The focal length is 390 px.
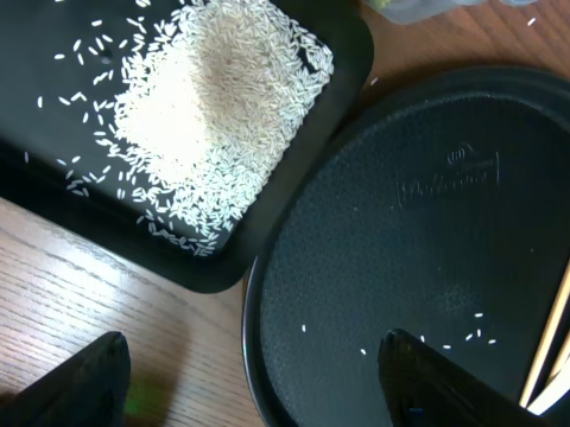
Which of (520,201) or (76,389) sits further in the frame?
(520,201)

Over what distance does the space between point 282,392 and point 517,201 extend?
243 millimetres

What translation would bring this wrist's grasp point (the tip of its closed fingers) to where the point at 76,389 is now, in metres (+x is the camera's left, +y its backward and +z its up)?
(0.028, 0.030, 0.003)

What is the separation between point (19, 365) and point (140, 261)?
0.13 meters

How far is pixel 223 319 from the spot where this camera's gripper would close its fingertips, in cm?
19.9

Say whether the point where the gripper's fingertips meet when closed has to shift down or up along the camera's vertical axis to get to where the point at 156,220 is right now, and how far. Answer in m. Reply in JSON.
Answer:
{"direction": "up", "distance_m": 0.030}

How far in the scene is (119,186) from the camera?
24.1cm

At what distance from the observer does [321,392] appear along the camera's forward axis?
0.32m

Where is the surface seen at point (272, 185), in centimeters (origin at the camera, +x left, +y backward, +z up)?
(0.9, -26.2, 1.9)

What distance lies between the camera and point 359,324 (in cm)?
31.0

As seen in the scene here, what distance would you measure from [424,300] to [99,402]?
0.29 meters

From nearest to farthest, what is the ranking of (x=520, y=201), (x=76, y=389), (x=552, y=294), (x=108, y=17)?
(x=76, y=389), (x=108, y=17), (x=520, y=201), (x=552, y=294)

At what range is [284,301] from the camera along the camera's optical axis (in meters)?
0.29

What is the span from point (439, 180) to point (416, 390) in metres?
0.25

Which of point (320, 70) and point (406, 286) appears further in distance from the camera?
point (406, 286)

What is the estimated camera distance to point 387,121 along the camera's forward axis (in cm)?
27.4

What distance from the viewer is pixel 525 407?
0.37 m

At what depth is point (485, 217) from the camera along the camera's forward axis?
318 millimetres

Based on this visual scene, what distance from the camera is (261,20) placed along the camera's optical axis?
0.24m

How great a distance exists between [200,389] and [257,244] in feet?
0.44

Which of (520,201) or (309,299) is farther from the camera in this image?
(520,201)

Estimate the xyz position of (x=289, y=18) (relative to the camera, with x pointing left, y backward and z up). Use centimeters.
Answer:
(-0.2, -24.5, 12.4)

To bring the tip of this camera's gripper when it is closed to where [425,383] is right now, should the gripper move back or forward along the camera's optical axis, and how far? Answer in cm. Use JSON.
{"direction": "back", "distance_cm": 2.1}

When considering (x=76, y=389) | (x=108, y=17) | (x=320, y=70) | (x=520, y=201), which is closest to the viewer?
(x=76, y=389)

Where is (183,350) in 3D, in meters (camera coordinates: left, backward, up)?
(0.076, -0.282, -0.102)

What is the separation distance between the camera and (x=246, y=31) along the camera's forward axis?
9.45 inches

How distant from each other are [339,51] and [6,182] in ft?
0.72
